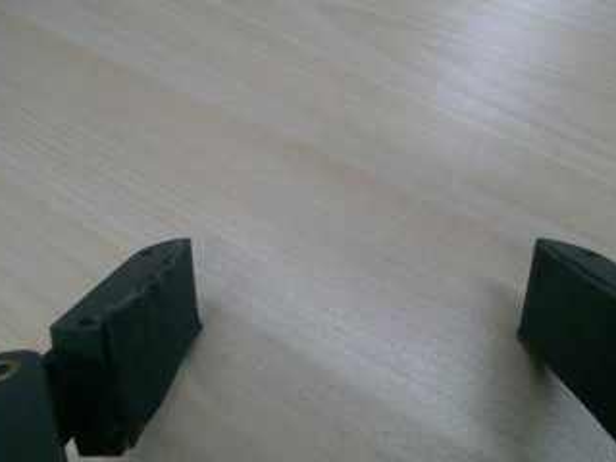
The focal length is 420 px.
pixel (x=345, y=264) or pixel (x=297, y=124) in front = pixel (x=345, y=264)
sensor-to-pixel (x=187, y=335) distance (cm) = 10
depth to pixel (x=25, y=145) (cm) = 13
pixel (x=401, y=235)–pixel (x=586, y=239) distance (cm) = 5
